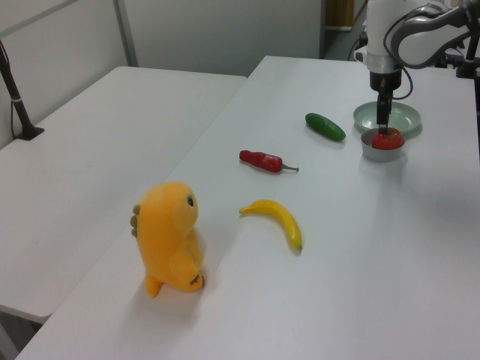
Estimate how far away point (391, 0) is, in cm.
97.9
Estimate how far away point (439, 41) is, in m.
0.906
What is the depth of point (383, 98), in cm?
113.7
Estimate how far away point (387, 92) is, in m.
1.123
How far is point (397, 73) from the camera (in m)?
1.098
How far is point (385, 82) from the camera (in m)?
1.106
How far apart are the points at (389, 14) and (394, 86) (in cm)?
18.6
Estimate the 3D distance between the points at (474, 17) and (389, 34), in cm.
19.4
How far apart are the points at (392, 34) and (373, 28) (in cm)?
4.5
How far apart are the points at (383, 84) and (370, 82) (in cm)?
3.7
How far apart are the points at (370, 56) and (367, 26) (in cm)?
7.2
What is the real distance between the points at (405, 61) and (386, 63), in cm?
11.6
